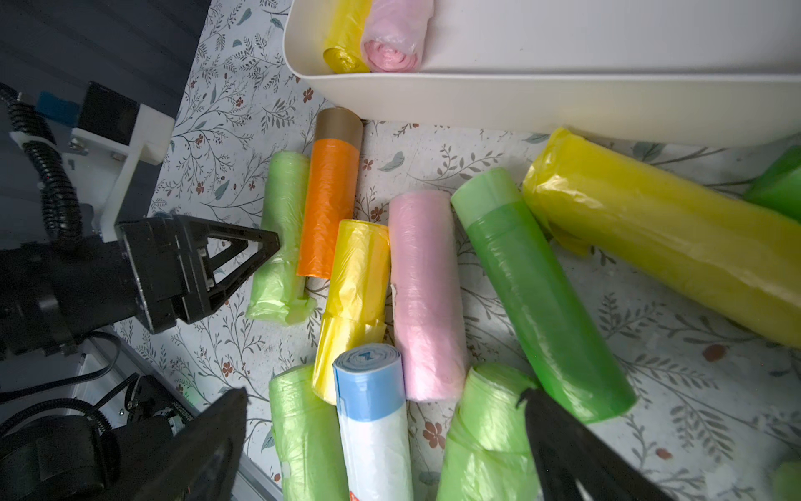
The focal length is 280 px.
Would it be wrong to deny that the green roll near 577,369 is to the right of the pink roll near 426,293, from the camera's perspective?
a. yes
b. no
a
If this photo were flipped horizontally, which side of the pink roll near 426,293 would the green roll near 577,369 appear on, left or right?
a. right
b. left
b
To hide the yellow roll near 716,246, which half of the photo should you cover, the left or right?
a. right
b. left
a
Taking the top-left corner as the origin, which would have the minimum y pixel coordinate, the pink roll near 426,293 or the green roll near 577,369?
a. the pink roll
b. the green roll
a
